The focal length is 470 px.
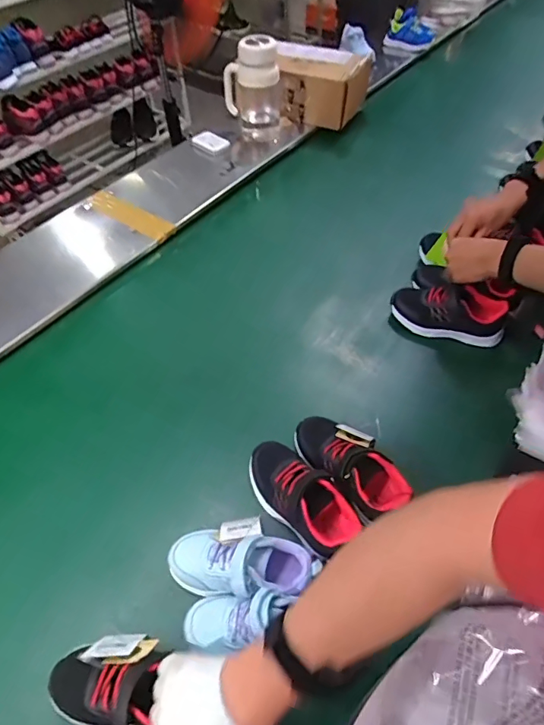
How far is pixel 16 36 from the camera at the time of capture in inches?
64.96

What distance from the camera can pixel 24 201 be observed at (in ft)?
6.606

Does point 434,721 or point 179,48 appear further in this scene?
point 179,48

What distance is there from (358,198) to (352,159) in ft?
0.415

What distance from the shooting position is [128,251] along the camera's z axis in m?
1.012

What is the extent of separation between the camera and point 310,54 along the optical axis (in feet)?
4.655

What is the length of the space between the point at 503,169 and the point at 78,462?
1198mm

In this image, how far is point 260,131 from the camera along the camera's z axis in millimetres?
1300

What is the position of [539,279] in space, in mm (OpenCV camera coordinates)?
(348, -108, 612)

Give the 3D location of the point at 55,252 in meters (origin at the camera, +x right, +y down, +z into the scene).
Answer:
(-0.467, -0.237, 1.014)

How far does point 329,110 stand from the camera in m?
1.403

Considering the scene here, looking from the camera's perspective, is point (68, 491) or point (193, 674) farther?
point (68, 491)

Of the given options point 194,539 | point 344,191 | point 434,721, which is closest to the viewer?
point 434,721

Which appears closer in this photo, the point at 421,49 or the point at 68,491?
the point at 68,491

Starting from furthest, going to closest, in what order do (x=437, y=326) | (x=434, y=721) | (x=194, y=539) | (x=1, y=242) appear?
(x=1, y=242) → (x=437, y=326) → (x=194, y=539) → (x=434, y=721)

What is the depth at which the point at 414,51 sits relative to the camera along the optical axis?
6.790 ft

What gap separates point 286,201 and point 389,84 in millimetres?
1086

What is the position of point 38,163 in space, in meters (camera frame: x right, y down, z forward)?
(-0.992, -0.847, 1.995)

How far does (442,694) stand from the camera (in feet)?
1.375

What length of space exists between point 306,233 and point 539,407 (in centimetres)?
89.3

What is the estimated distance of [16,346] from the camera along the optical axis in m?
0.820

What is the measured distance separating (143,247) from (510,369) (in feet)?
2.500

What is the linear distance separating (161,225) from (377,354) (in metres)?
0.554
